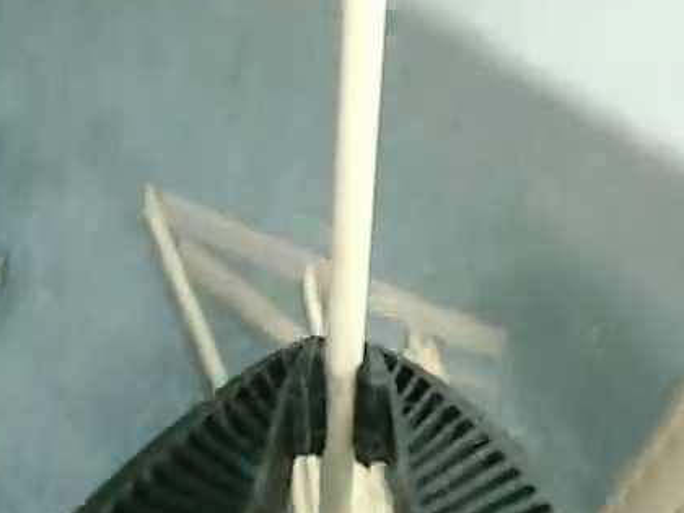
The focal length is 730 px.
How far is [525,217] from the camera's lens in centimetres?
43.1

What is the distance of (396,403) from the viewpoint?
0.111 meters

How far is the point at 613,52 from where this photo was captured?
493mm

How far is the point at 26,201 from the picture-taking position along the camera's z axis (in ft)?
1.278

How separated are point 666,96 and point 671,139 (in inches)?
1.20

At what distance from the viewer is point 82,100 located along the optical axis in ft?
1.474

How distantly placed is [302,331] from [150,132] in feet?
0.541

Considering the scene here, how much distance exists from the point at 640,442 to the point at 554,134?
0.234 m

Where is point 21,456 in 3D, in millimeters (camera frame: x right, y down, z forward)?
(-123, 77, 299)

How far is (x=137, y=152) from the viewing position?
424 mm

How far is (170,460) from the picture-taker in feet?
0.315

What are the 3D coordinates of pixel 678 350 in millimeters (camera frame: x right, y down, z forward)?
(175, 49, 376)

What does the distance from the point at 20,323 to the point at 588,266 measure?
0.292 metres

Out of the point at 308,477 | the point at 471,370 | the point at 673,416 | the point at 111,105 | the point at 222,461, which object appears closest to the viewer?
the point at 222,461

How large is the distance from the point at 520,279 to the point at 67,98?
28.7 cm

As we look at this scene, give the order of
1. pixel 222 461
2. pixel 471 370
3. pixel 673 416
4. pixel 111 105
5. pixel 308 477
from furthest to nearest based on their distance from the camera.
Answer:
pixel 111 105 > pixel 471 370 > pixel 308 477 > pixel 673 416 > pixel 222 461

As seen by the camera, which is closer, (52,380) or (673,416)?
(673,416)

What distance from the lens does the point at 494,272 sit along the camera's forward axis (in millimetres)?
397

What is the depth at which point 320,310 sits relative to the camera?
1.193 feet

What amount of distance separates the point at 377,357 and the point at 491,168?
354mm

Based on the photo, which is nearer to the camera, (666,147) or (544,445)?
(544,445)

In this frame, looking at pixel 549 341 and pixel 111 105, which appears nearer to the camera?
pixel 549 341

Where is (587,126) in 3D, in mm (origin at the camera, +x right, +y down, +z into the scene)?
(174, -93, 509)
